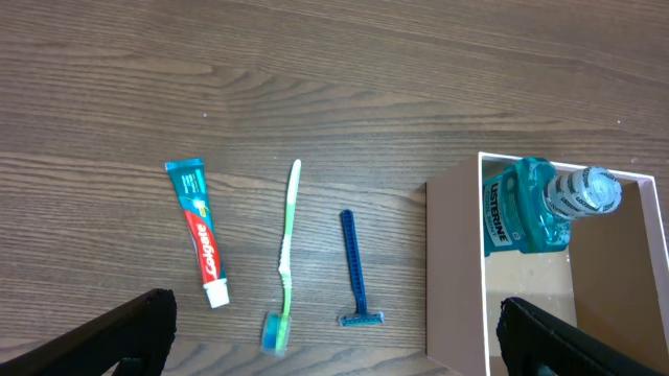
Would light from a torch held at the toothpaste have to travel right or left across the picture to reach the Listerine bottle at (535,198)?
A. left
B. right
B.
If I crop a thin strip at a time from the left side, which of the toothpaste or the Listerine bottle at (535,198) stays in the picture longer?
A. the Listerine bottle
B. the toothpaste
A.
